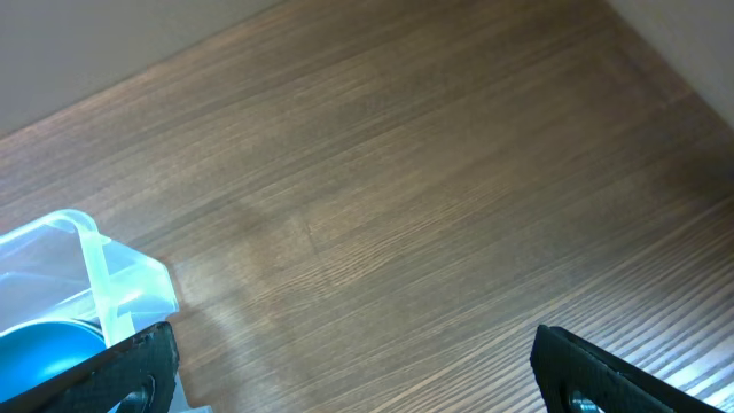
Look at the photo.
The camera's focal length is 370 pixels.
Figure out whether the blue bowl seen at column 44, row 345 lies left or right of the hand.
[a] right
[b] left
b
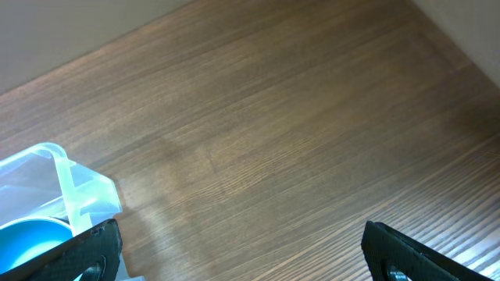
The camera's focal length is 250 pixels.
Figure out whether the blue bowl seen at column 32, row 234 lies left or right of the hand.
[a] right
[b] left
b
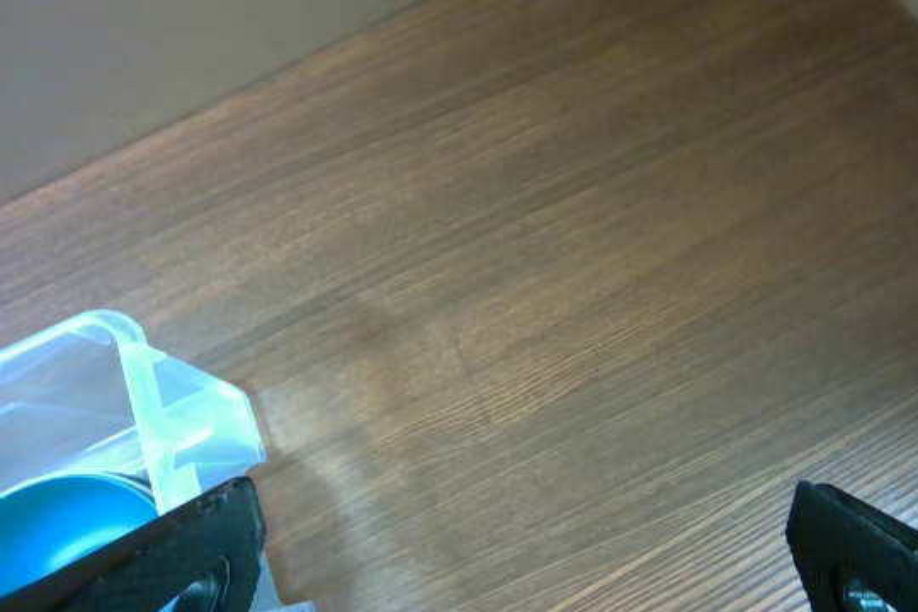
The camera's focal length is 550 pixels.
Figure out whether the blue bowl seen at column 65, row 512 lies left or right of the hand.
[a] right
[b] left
b
